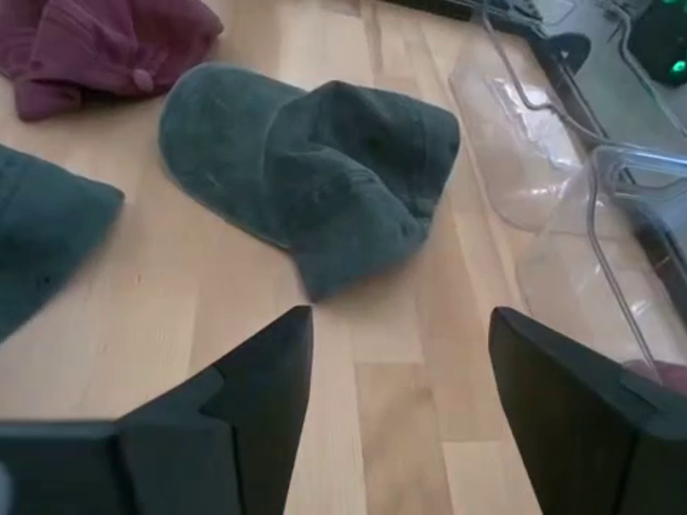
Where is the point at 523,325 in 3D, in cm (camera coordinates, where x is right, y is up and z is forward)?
(3.7, -1.4, 9.3)

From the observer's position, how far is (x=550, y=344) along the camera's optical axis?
0.275 feet

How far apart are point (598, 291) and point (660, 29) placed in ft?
11.784

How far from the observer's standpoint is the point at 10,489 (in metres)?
0.035

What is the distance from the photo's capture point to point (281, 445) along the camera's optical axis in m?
0.078

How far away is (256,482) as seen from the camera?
66mm

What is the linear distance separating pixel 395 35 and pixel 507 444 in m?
0.457

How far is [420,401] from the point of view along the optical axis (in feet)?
0.926

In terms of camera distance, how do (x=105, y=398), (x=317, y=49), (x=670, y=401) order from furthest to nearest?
(x=317, y=49), (x=105, y=398), (x=670, y=401)

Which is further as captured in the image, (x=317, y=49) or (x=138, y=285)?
(x=317, y=49)

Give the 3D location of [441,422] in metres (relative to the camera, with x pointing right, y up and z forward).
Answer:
(0.059, -0.100, 0.278)

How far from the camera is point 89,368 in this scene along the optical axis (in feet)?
0.811

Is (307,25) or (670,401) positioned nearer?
(670,401)

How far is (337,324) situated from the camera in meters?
0.299

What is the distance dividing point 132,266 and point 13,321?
0.065m

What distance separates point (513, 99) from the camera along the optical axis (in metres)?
0.519

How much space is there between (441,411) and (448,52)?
436 millimetres
